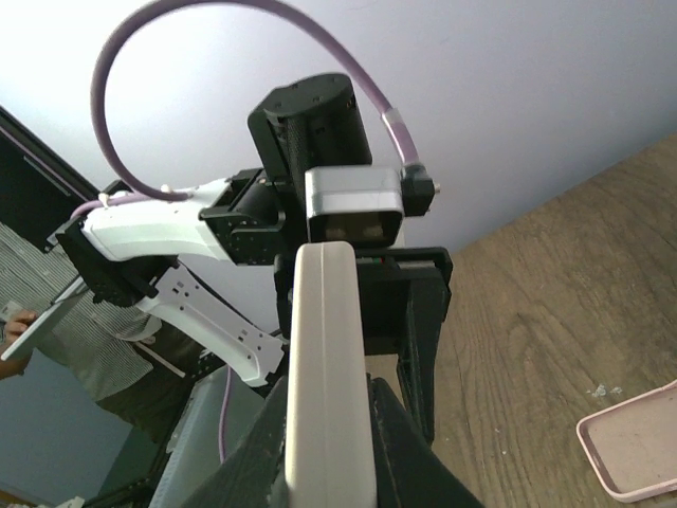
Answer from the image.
lens-to-spot at 412,76 distance: 652 millimeters.
the spot at 77,205 minus the spot at 549,307 depth: 291 millimeters.
camera-to-spot at 38,342 distance: 955 millimeters.
the spot at 351,393 range from camera: 63 millimeters.
point-to-point distance the spot at 351,393–the spot at 47,111: 884 millimeters.
sensor-to-spot at 157,180 distance: 779 millimeters.
